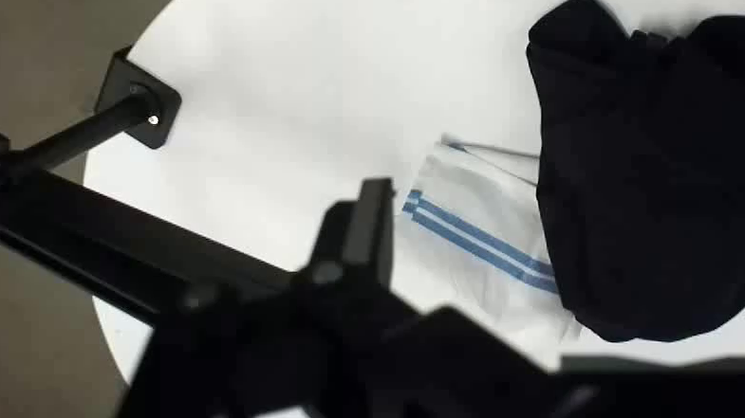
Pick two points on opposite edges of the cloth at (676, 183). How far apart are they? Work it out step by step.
Real span ≈ 27.6 cm
Opposite edges: (656, 340), (697, 24)
Span in the image = √((697 − 656)² + (340 − 24)²) = 319 px
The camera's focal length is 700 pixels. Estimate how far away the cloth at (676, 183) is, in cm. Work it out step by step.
Depth = focal length × real span / span in the image = 700 × 27.6 / 319 = 60.6 cm
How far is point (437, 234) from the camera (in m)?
0.649
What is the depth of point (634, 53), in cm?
56.6
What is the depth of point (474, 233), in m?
0.661
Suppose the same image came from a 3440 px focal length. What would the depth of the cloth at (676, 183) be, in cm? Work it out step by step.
Depth = focal length × real span / span in the image = 3440 × 27.6 / 319 = 297.6 cm
